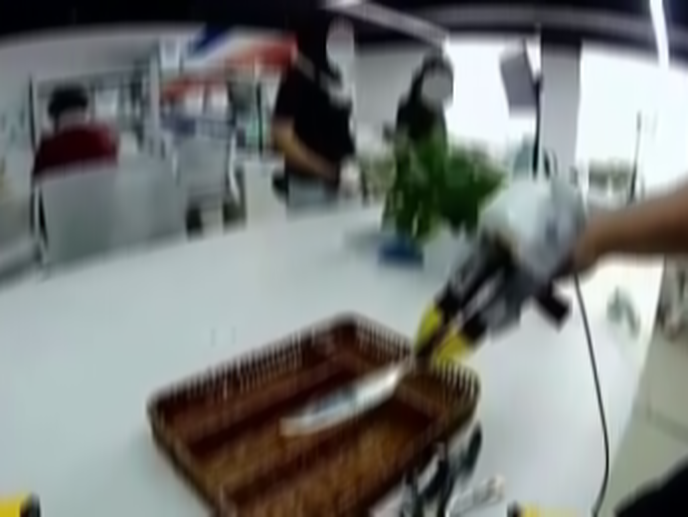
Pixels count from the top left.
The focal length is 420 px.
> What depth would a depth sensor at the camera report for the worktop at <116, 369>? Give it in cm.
56.0 cm
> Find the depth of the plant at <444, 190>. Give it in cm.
91.1 cm
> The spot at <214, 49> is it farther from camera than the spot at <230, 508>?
yep
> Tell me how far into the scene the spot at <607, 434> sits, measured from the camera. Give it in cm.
48.2 cm
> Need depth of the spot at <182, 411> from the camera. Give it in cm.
47.2 cm
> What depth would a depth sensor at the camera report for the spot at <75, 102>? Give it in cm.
191.4 cm
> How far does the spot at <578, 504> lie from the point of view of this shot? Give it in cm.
37.0 cm
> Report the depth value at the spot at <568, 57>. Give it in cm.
461.0 cm
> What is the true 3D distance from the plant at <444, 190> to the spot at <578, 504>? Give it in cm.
68.8 cm
